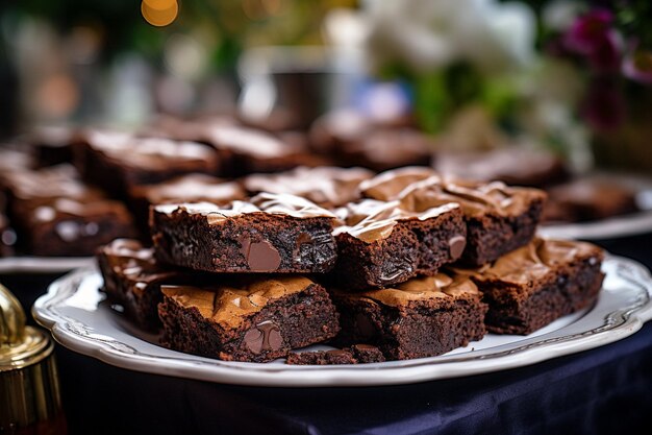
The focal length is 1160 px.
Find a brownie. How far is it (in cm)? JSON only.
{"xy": [246, 235], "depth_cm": 37.4}
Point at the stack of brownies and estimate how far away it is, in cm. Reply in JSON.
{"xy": [343, 263], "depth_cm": 38.4}
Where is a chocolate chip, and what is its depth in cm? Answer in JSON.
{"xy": [259, 255], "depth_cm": 37.4}
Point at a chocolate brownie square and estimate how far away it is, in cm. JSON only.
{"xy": [479, 210], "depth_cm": 40.6}
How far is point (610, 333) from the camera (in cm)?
35.7
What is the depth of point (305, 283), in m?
0.38
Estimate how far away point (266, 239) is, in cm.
37.5
